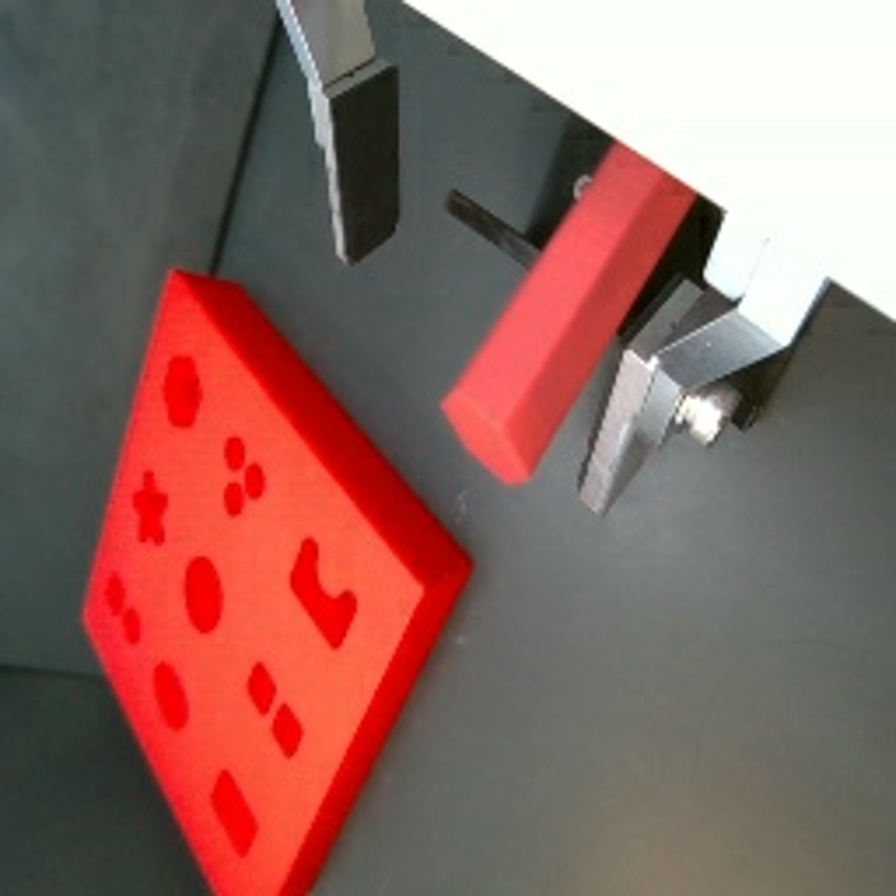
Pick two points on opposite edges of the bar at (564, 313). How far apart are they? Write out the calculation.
True span ≈ 3.0 cm
Edges: (523, 286), (607, 342)
Apparent span = sqrt((607 - 523)^2 + (342 - 286)^2) = 101 px
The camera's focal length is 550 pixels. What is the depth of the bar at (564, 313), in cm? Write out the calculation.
Distance from the camera = focal length * true span / apparent span = 550 * 3.0 / 101 = 16.3 cm
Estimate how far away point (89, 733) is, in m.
0.458
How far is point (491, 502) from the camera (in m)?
0.286
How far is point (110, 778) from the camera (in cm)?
44.2
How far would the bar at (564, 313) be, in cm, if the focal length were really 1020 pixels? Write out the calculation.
Distance from the camera = focal length * true span / apparent span = 1020 * 3.0 / 101 = 30.3 cm
